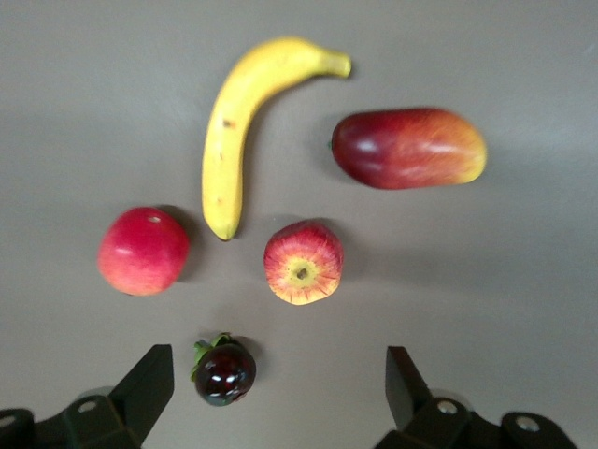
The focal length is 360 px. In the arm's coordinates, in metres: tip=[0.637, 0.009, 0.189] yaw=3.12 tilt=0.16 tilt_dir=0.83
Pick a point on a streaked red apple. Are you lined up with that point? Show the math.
Streaked red apple: at (304, 254)
Where the gripper would land: (306, 271)
Error right in the picture ≈ -0.001 m
Error up in the picture ≈ 0.014 m
Picture right, in the arm's axes = (cos(yaw), sin(yaw)) = (cos(3.12), sin(3.12)) = (-1.000, 0.022)
Picture up, in the arm's axes = (-sin(yaw), cos(yaw)) = (-0.022, -1.000)
Move = error right × picture right + error up × picture up = -0.001 × (-1.000, 0.022) + 0.014 × (-0.022, -1.000) = (0.001, -0.014) m
Goal = tip + move = (0.637, 0.009) + (0.001, -0.014) = (0.638, -0.005) m
Length of the move = √(0.001² + (-0.014)²) = 0.014 m
Lined up (within 0.02 m)? 0.014 < 0.02, so yes
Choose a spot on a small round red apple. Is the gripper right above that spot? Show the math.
Small round red apple: at (144, 247)
Where the gripper would land: (306, 271)
Error right in the picture ≈ -0.136 m
Error up in the picture ≈ 0.019 m
Picture right, in the arm's axes = (cos(yaw), sin(yaw)) = (cos(3.12), sin(3.12)) = (-1.000, 0.022)
Picture up, in the arm's axes = (-sin(yaw), cos(yaw)) = (-0.022, -1.000)
Move = error right × picture right + error up × picture up = -0.136 × (-1.000, 0.022) + 0.019 × (-0.022, -1.000) = (0.136, -0.022) m
Goal = tip + move = (0.637, 0.009) + (0.136, -0.022) = (0.773, -0.013) m
Length of the move = √(0.136² + (-0.022)²) = 0.138 m
Lined up (within 0.02 m)? 0.138 ≥ 0.02, so no
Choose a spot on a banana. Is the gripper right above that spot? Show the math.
Banana: at (281, 63)
Where the gripper would land: (306, 271)
Error right in the picture ≈ -0.020 m
Error up in the picture ≈ 0.164 m
Picture right, in the arm's axes = (cos(yaw), sin(yaw)) = (cos(3.12), sin(3.12)) = (-1.000, 0.022)
Picture up, in the arm's axes = (-sin(yaw), cos(yaw)) = (-0.022, -1.000)
Move = error right × picture right + error up × picture up = -0.020 × (-1.000, 0.022) + 0.164 × (-0.022, -1.000) = (0.016, -0.164) m
Goal = tip + move = (0.637, 0.009) + (0.016, -0.164) = (0.653, -0.155) m
Length of the move = √(0.016² + (-0.164)²) = 0.165 m
Lined up (within 0.02 m)? 0.165 ≥ 0.02, so no
